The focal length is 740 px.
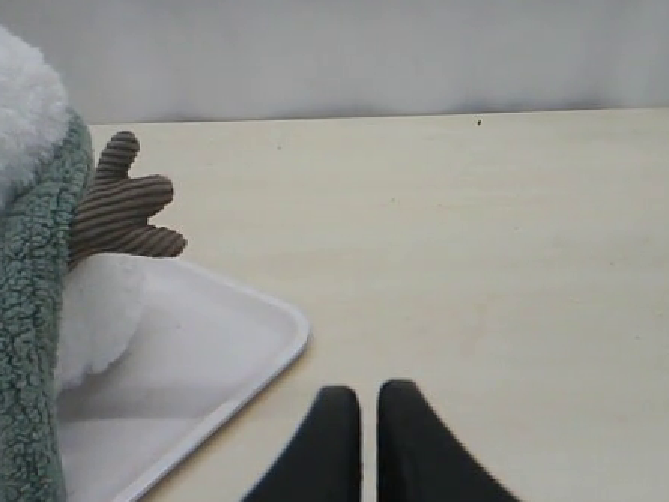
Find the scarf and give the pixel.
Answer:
(23,338)

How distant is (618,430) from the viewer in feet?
1.20

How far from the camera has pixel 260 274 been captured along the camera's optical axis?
484 millimetres

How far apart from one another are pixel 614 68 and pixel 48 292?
57.7 centimetres

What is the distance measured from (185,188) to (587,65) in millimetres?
390

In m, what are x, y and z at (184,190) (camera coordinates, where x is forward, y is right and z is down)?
(0.584, -0.118, -0.048)

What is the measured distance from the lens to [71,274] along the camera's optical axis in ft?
1.10

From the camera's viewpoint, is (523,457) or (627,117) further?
(627,117)

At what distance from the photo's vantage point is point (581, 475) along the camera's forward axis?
1.122 feet

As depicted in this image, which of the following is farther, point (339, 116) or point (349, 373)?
point (339, 116)

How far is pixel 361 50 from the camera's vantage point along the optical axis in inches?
26.76

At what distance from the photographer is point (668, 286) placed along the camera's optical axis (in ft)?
1.53

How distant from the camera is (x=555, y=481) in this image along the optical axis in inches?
13.34

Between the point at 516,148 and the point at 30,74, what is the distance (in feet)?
1.41

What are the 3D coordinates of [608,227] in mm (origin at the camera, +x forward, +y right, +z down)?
(529, 195, -17)

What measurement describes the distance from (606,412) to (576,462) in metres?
0.04

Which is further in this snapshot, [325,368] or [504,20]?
[504,20]

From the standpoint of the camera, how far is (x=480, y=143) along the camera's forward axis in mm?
655
